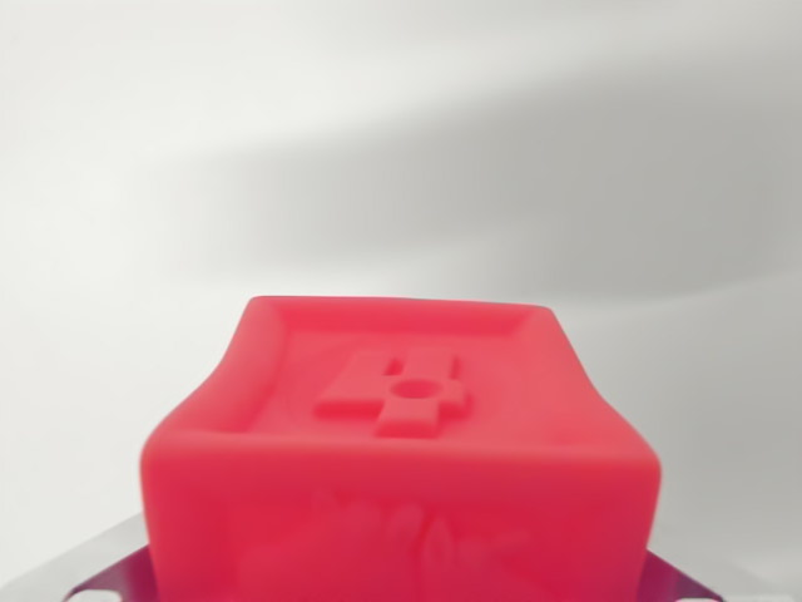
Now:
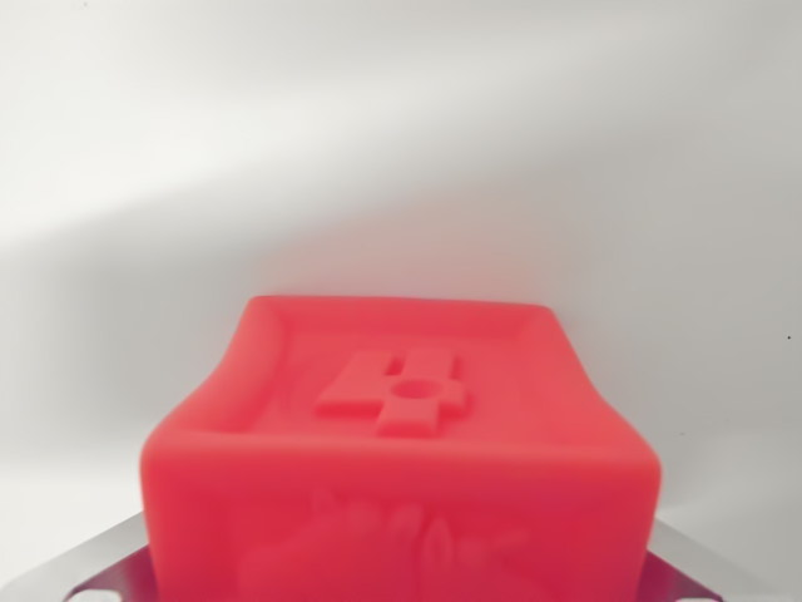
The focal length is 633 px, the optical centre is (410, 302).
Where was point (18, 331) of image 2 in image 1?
[98, 203]
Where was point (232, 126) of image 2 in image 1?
[221, 104]
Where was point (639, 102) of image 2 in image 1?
[425, 111]
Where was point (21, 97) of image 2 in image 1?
[116, 80]
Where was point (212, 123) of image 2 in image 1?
[211, 102]
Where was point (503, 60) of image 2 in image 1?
[358, 84]
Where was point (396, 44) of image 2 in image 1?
[306, 71]
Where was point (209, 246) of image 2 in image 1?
[205, 165]
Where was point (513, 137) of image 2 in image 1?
[363, 123]
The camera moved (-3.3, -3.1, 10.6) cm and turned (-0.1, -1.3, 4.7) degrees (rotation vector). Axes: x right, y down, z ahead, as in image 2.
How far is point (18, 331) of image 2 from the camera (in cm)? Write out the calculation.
Match in image 1: (98, 203)
Lens distortion: small
Corrected for the turn = (98, 203) rotated by (0.1, 1.3, -4.7) degrees = (109, 228)
Shift in y = 228 - 331 = -103 px
Pixels from centre = 228 - 302 = -74 px
Depth = (focal length × move down - pixels from centre × move ahead) / shift = (633 × (-3.1) - (-74) × 10.6) / (-103) = (-1962.3 - (-784.4)) / (-103) = -1177.9 / (-103) = 11.4 cm
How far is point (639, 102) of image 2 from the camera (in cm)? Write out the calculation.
Match in image 1: (425, 111)
Lens distortion: small
Corrected for the turn = (425, 111) rotated by (0.1, 1.3, -4.7) degrees = (424, 109)
Shift in x = 424 - 639 = -215 px
Pixels from centre = 424 - 410 = 14 px
Depth = (focal length × move right - pixels from centre × move ahead) / shift = (633 × (-3.3) - 14 × 10.6) / (-215) = (-2088.9 - 148.4) / (-215) = -2237.3 / (-215) = 10.4 cm
